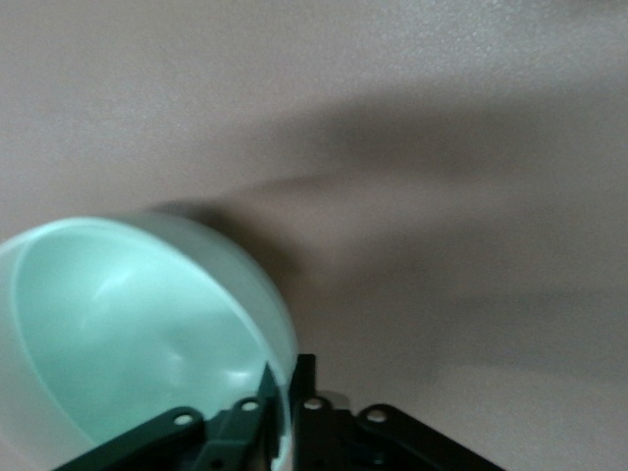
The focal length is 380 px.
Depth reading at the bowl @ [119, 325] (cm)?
approximately 18.2cm
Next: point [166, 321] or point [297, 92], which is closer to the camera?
point [297, 92]
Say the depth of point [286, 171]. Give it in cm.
approximately 15.5cm
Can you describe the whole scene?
A pale mint-green bowl or cup is at the lower left, with its rim held between the black jaws of a gripper. Behind it is a plain grey-beige surface with soft, dark shadows across it. Nothing else is clearly visible, and the image is slightly blurry.
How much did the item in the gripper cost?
The photo doesn't show what it cost, so I can't tell.
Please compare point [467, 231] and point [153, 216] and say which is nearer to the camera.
point [467, 231]
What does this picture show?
A black gripper is pinching the rim of a pale mint-green, rounded container above a plain greyish surface.
